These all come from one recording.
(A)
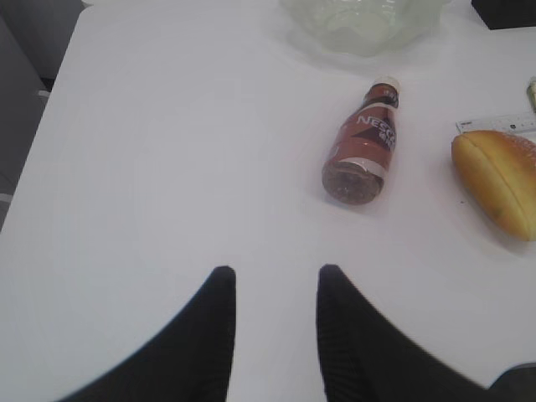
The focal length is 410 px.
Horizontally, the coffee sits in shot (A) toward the right.
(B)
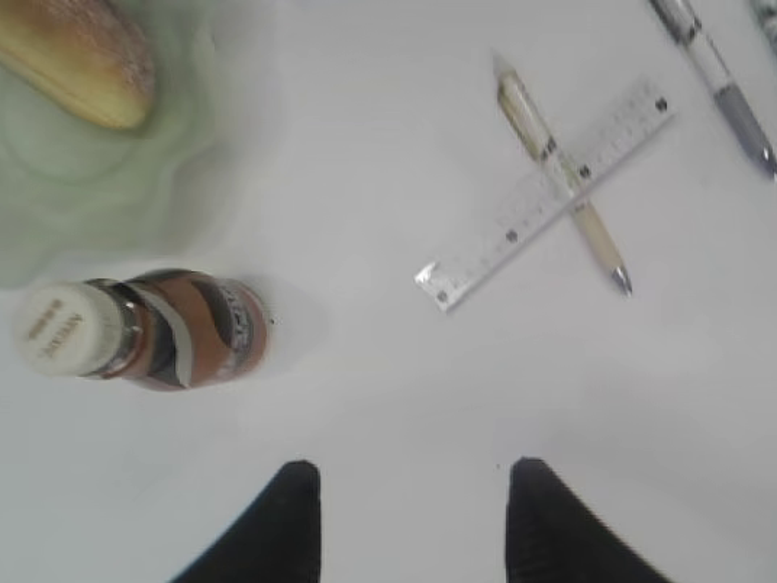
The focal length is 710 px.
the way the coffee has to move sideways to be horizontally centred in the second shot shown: right.
